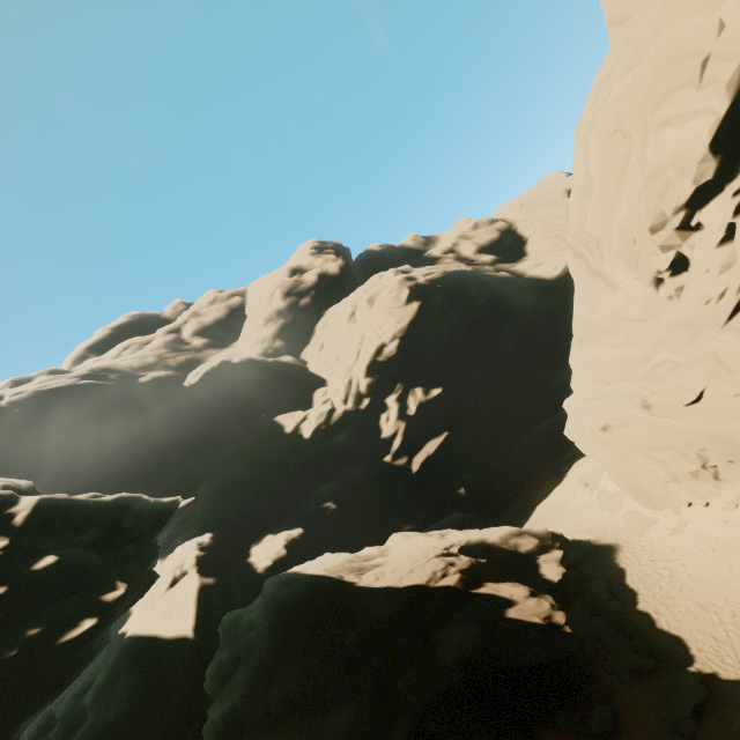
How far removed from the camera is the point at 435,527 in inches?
2176

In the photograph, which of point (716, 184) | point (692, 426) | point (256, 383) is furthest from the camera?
point (256, 383)

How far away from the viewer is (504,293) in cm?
6353

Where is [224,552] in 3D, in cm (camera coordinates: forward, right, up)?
(4097, -1607, -2016)

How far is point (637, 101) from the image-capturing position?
18.1 meters

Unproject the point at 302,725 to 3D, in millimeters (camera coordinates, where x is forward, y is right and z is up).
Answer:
(15023, -2746, -14437)

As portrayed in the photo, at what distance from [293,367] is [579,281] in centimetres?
4863

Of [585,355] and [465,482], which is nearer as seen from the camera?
[585,355]

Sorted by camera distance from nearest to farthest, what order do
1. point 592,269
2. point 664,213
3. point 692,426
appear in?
1. point 664,213
2. point 692,426
3. point 592,269

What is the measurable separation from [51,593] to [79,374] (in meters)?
67.3

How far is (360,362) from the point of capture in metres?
54.9

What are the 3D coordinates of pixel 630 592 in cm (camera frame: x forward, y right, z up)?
(1838, 1295, -1105)

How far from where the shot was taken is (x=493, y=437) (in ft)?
170

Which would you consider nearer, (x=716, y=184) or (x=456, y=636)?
(x=456, y=636)

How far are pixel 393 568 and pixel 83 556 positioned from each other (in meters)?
13.5

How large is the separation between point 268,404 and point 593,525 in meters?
48.8

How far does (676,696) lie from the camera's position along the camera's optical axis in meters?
12.6

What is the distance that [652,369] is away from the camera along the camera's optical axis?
2234cm

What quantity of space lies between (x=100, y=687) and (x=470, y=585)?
36.0m

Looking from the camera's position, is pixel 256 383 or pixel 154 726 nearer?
pixel 154 726

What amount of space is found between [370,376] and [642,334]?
117 feet

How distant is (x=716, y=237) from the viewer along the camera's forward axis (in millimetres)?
17250

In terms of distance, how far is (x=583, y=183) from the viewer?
77.8 feet
